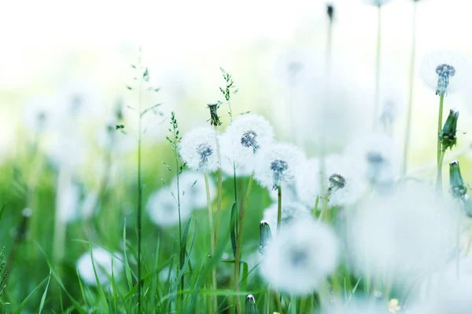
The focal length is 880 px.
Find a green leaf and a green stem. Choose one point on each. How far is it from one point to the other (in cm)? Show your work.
Green leaf: pixel (234, 228), depth ≈ 75.5 cm
Green stem: pixel (180, 222), depth ≈ 74.8 cm
Difference in the image plane ≈ 4.6 cm
Depth difference = 75.5 − 74.8 = 0.7 cm
Distance = √(difference in the image plane² + depth difference²) = √(4.6² + 0.7²) = 4.7 cm
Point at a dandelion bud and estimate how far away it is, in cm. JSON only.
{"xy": [449, 131], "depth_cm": 75.3}
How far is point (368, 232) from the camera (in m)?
0.664
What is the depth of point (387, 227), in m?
0.656
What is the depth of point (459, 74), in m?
0.787
